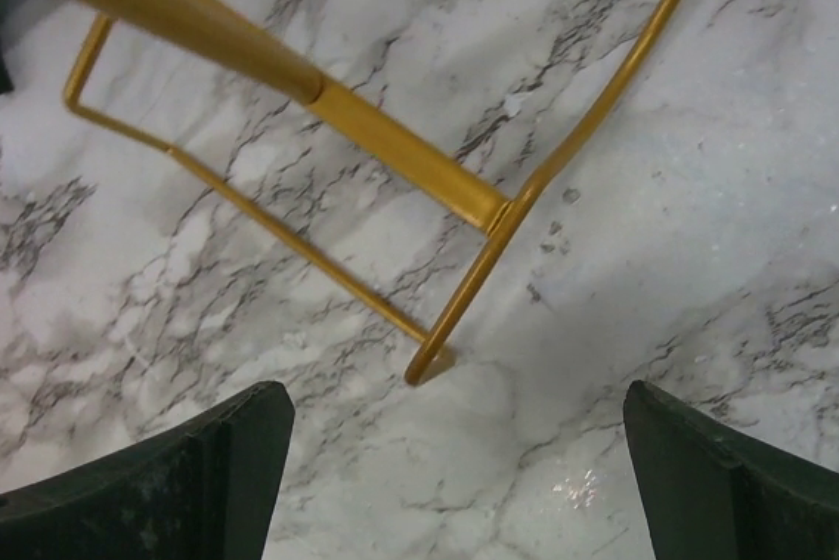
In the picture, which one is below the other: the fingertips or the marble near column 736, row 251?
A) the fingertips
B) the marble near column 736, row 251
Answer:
A
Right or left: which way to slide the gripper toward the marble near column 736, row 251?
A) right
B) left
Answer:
A
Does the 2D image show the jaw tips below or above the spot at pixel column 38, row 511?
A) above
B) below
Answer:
A
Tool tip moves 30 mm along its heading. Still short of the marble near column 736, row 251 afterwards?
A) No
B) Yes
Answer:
B
